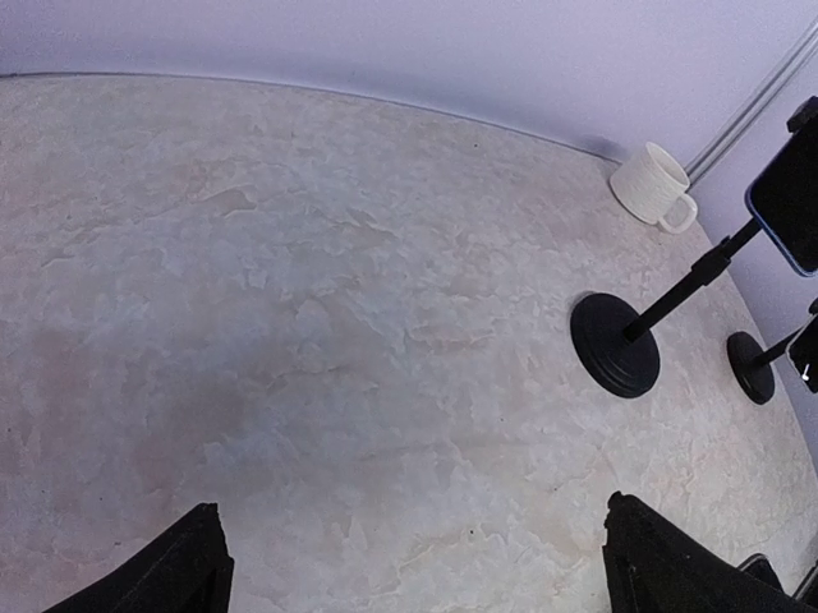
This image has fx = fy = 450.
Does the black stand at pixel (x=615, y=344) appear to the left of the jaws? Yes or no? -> No
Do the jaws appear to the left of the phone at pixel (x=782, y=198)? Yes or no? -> Yes
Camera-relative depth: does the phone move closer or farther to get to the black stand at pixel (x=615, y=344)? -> farther
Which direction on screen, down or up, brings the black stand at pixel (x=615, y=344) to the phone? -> up
